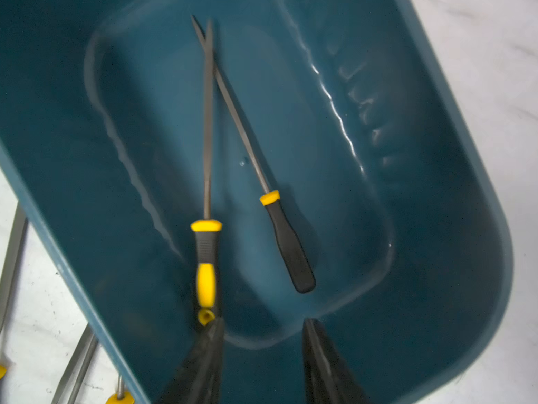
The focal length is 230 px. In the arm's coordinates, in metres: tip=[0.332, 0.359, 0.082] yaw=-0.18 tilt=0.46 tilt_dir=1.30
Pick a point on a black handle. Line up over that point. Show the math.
Black handle: pixel (287, 244)
Where the gripper would land: (262, 280)
Gap right in the image ≈ 0.015 m
Gap up in the image ≈ 0.025 m
Image right, in the arm's axes = (cos(yaw), sin(yaw)) = (cos(-0.18), sin(-0.18)) = (0.984, -0.179)
Image up, in the arm's axes = (-sin(yaw), cos(yaw)) = (0.179, 0.984)
Move = gap right × image right + gap up × image up = 0.015 × (0.984, -0.179) + 0.025 × (0.179, 0.984) = (0.019, 0.022) m
New position = tip + move = (0.332, 0.359) + (0.019, 0.022) = (0.351, 0.381) m
Length of the move = √(0.019² + 0.022²) = 0.029 m
Lined up before moving (within 0.02 m)? 0.029 ≥ 0.02, so no
